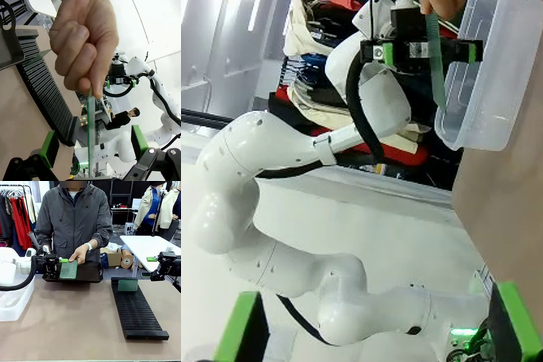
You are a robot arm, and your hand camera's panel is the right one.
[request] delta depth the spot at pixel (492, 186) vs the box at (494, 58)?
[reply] About 12 cm further away.
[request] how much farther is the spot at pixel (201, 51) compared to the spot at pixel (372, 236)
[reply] Roughly 178 cm.
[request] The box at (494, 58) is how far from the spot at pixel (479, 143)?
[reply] Estimated: 15 cm.
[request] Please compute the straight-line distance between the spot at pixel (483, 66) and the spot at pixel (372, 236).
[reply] 142 cm or so.
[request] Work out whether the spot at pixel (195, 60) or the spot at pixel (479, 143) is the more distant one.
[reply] The spot at pixel (195, 60) is farther.
